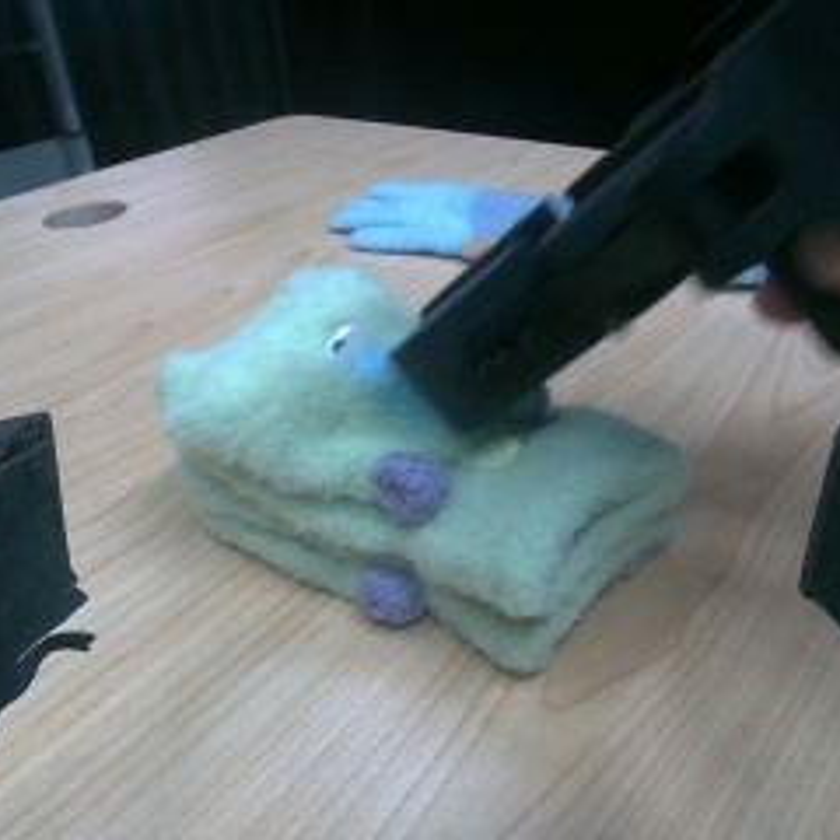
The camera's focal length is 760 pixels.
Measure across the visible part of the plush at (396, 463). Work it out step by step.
Actual span ≈ 10.9 cm
Endpoints: (194, 350), (610, 583)
Span in pixels = √((610 − 194)² + (583 − 350)²) = 477 px
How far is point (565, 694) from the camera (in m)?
0.153
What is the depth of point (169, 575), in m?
0.189
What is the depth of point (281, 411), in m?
0.167
